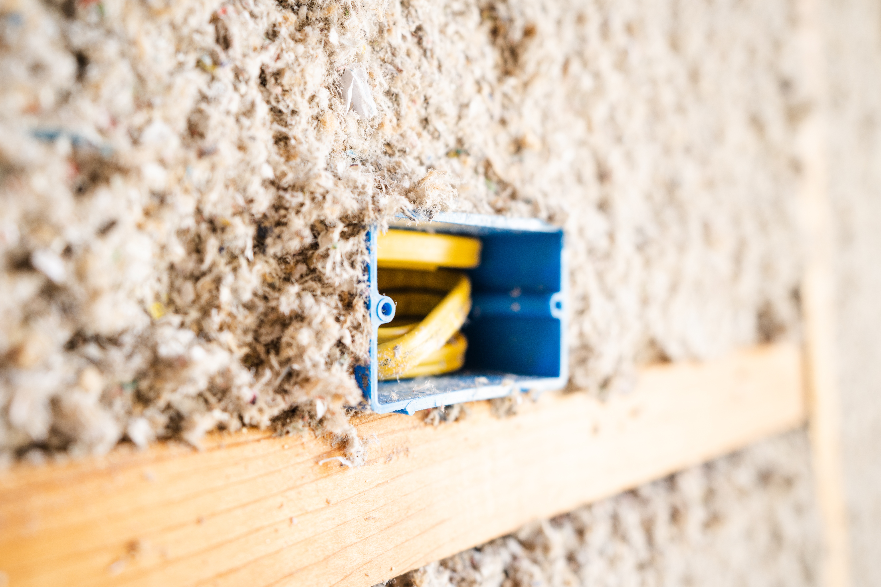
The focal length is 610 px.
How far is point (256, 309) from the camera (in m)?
0.155
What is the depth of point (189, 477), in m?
0.141
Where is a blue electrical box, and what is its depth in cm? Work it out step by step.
Pixel: (494, 316)
Opposite edges: (383, 413), (561, 230)
Span in the image = √((561 − 383)² + (413 − 230)²) = 255 px
Real span ≈ 8.7 cm
Depth = focal length × real span ÷ span in the image = 610 × 8.7 ÷ 255 = 20.8 cm
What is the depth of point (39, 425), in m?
0.121
